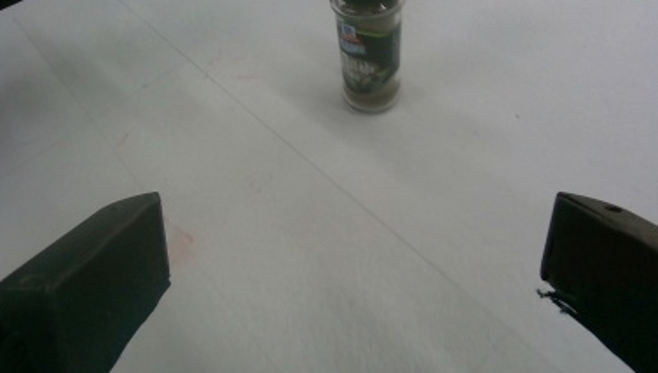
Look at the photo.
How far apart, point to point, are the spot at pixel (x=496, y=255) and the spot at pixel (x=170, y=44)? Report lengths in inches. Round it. 12 inches or so.
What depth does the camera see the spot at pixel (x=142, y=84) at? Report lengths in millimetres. Depth: 307 millimetres.
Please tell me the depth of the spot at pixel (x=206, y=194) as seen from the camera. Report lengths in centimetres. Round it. 24 centimetres or so.
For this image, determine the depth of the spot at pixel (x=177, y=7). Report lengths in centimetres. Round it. 36 centimetres or so.
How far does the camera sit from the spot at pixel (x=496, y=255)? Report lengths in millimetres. Looks like 200 millimetres.
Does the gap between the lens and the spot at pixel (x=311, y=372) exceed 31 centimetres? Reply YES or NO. NO
